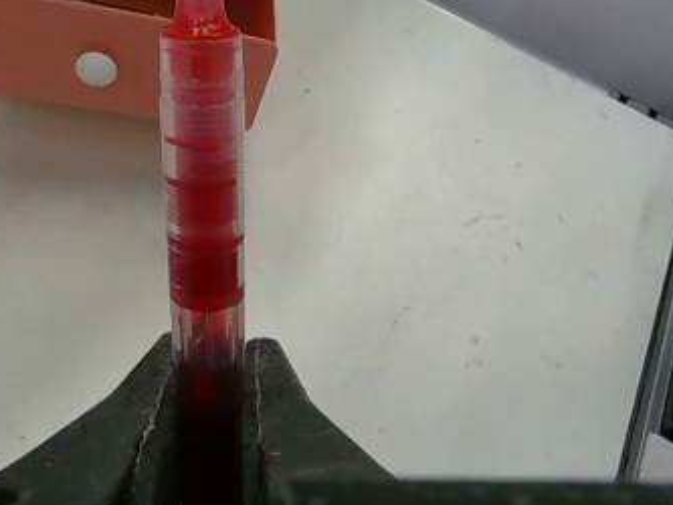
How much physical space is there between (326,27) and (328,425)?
61.4cm

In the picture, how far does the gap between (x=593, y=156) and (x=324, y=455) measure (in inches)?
24.71

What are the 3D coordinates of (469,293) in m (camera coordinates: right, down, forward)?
(0.087, 0.028, 0.538)

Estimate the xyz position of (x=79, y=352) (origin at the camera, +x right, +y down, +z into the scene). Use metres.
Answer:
(-0.141, 0.055, 0.423)

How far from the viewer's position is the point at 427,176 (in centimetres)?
59.7

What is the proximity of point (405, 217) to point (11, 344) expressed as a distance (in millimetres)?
279

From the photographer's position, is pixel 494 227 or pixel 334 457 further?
pixel 494 227

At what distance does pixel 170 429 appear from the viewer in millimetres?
106

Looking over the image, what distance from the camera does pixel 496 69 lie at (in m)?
0.709

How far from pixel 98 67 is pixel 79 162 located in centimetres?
11.5

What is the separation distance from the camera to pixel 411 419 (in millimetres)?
463

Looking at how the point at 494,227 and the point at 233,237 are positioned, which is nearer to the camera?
the point at 233,237

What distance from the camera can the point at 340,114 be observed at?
0.612 m

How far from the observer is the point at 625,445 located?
503 mm

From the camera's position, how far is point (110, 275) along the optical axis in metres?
0.460

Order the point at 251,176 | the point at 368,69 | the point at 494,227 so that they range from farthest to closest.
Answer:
the point at 368,69, the point at 494,227, the point at 251,176

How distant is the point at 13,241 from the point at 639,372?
1.338 ft

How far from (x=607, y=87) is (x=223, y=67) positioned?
2.524 feet

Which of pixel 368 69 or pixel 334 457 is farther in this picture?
pixel 368 69

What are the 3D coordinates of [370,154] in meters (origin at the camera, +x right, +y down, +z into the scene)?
(0.024, -0.072, 0.593)

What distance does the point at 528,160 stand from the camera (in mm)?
644

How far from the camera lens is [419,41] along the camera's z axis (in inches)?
27.65

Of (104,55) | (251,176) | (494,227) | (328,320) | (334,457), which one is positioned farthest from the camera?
(494,227)
